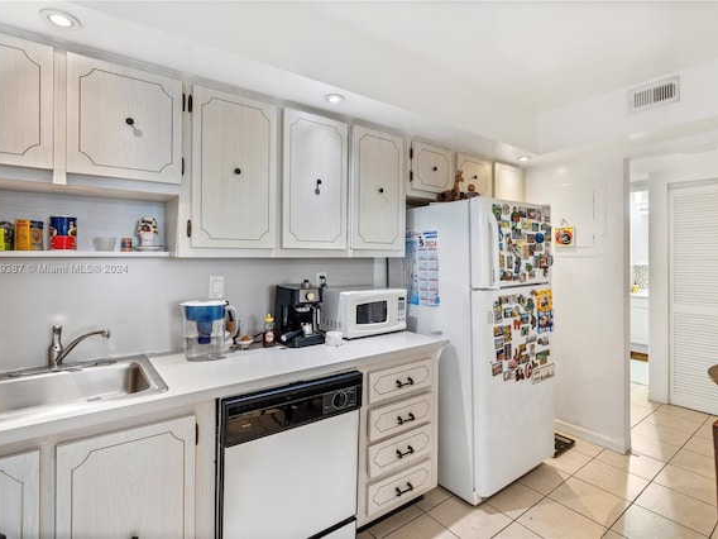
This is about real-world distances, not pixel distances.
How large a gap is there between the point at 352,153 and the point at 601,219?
1.93 metres

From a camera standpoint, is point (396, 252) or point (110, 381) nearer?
point (110, 381)

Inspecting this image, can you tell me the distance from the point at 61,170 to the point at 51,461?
989 millimetres

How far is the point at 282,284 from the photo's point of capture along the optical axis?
2288mm

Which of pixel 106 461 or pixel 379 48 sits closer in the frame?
pixel 106 461

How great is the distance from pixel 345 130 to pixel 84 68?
1.18 metres

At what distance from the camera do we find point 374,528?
6.58ft

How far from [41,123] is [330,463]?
174 centimetres

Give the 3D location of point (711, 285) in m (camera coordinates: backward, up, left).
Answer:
(-3.20, -0.13, -3.01)

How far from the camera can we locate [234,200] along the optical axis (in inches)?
72.0

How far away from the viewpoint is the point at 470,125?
2.42 meters

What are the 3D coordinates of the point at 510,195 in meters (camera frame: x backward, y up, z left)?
(-3.16, 0.61, -1.25)

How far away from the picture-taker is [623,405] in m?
2.68

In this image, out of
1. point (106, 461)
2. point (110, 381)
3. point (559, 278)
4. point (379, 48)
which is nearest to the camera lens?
point (106, 461)

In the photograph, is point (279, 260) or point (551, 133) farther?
point (551, 133)

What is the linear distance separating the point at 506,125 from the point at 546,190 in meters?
0.77

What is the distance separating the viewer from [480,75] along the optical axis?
2355mm

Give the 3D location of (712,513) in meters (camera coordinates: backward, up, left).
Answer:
(-2.03, -1.32, -1.91)

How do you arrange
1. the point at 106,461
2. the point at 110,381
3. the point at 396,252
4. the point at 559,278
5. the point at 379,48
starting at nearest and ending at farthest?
the point at 106,461 → the point at 110,381 → the point at 379,48 → the point at 396,252 → the point at 559,278

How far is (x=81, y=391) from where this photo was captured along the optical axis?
1630 millimetres

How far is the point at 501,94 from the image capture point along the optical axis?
8.53 ft

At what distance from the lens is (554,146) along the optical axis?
9.25 ft

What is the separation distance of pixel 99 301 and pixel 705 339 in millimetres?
4450
